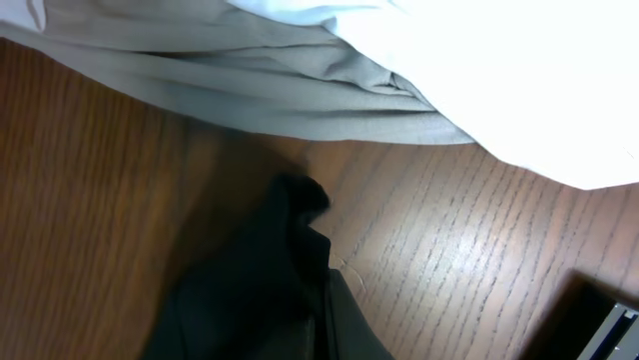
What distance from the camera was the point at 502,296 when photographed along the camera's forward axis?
0.181 m

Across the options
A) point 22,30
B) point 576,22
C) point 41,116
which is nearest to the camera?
point 576,22

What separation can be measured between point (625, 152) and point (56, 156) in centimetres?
28.3

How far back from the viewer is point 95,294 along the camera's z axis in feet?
0.627

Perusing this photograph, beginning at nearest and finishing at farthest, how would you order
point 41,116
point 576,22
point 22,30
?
point 576,22 → point 22,30 → point 41,116

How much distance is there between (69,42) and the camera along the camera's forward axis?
0.144 m

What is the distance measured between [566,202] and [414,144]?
87 millimetres

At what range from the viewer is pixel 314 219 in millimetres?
177

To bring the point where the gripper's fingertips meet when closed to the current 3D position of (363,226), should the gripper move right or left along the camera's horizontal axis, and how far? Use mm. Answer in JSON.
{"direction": "right", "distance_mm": 26}

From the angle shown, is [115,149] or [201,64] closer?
[201,64]

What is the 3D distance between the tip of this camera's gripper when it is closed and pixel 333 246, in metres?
0.085

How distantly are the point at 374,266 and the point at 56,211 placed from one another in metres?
0.183

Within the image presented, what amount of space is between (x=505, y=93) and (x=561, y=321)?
0.138 metres

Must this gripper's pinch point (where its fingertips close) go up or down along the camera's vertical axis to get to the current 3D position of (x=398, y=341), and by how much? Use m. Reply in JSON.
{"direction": "down", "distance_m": 0.061}

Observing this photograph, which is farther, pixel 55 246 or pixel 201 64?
pixel 55 246

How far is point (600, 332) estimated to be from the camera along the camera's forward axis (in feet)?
0.531

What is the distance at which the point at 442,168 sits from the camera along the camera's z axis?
0.169 m

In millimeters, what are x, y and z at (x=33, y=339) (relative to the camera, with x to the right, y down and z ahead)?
(-175, 99, 199)

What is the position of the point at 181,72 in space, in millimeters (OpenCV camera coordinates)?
(-62, -48, 147)

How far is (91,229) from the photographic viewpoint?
0.183 metres

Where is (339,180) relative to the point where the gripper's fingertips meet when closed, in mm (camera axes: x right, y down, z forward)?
(13, -34, 77)

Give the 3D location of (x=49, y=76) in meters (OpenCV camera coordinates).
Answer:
(-0.140, -0.053, 0.168)

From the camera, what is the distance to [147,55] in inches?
5.72

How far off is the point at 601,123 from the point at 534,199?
0.047 metres

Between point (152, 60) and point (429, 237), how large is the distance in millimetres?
163

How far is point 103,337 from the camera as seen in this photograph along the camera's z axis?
19.7 cm

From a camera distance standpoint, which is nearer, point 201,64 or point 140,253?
point 201,64
